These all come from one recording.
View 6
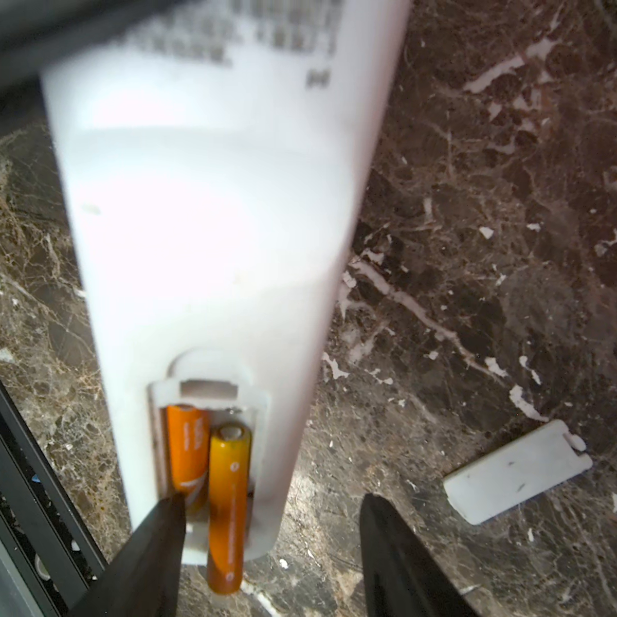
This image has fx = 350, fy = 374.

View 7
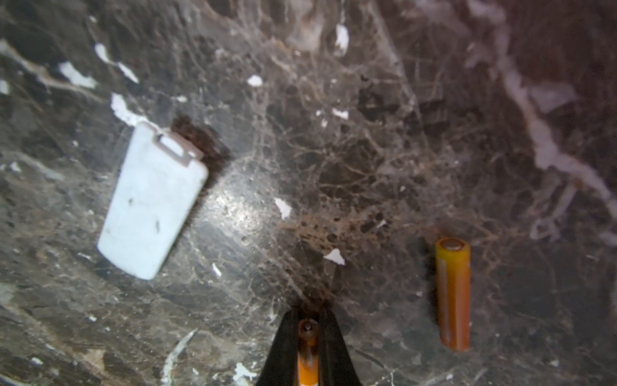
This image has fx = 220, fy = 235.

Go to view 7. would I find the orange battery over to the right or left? right
